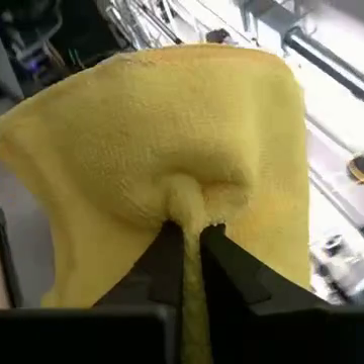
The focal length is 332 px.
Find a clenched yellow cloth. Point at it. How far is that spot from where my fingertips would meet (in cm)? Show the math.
Where the fingertips would meet: pixel (192, 240), depth: about 10.9 cm
Clenched yellow cloth: pixel (172, 151), depth: about 9.7 cm
Forward = object depth - fingertip depth = 9.7 - 10.9 = -1.2 cm
Right of the fingertips: about -0.7 cm
Down from the fingertips: about -2.8 cm
Straight-line distance = sqrt(forward^2 + right^2 + down^2) = sqrt((-1.2)^2 + (-0.7)^2 + (-2.8)^2) = 3.1 cm
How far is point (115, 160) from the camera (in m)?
0.100
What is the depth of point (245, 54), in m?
0.104
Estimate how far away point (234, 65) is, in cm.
10.3
